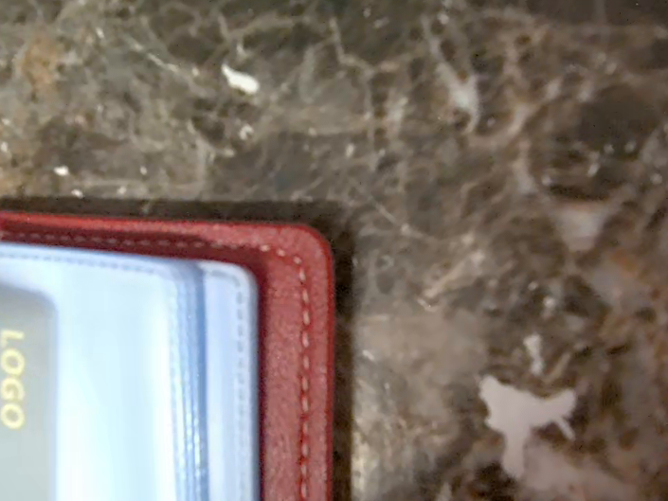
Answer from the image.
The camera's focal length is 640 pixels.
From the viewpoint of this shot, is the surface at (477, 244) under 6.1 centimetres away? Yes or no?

No.

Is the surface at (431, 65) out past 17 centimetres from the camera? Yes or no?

No.

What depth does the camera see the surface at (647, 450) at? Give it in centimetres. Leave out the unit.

8.0

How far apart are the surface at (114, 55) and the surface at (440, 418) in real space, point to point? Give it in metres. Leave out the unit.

0.070

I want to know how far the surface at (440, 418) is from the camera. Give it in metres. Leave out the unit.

0.088

